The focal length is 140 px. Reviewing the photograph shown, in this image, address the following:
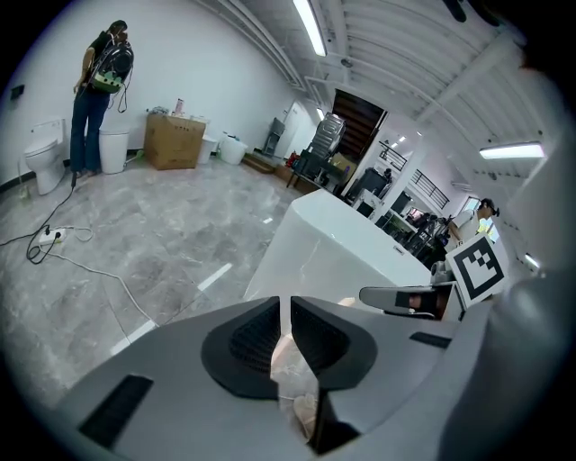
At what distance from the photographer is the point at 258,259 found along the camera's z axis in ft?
2.968

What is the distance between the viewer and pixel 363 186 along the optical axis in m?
2.646

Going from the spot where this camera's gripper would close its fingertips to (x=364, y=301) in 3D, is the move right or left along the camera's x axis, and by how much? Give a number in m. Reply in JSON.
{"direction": "right", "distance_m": 0.103}

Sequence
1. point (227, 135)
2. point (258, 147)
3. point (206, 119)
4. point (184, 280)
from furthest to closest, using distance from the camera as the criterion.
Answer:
point (258, 147), point (227, 135), point (206, 119), point (184, 280)

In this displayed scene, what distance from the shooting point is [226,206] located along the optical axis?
123.5cm

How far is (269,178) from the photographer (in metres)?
2.769

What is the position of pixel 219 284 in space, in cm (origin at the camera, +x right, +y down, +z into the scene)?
(-34.7, 28.7, 63.9)

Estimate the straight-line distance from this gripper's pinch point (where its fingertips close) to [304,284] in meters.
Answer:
0.331

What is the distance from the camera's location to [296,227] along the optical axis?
0.357 meters

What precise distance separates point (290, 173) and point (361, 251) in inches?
122.14

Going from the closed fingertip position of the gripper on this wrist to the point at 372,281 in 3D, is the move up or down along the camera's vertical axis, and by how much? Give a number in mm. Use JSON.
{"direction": "down", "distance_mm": 86}

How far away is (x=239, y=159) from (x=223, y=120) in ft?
2.926

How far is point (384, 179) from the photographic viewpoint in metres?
2.415

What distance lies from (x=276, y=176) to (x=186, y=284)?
123.91 inches

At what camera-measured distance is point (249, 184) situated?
6.566ft

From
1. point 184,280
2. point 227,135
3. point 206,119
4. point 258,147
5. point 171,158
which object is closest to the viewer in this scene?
point 184,280

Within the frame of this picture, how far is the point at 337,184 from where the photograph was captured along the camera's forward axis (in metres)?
2.732

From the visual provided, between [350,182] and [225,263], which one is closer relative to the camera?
[225,263]

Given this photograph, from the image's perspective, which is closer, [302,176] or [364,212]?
[364,212]

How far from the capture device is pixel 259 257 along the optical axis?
3.049ft

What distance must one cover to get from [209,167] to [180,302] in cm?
202.9

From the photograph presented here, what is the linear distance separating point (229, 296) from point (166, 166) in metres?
1.708

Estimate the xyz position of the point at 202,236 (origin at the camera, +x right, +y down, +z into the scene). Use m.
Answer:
(-0.562, 0.041, 0.828)

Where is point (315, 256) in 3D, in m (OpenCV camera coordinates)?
(0.081, 0.071, 0.360)

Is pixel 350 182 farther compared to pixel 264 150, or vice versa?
pixel 264 150

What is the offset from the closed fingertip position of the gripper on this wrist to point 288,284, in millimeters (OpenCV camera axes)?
(2, 132, 336)

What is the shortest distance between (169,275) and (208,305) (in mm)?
250
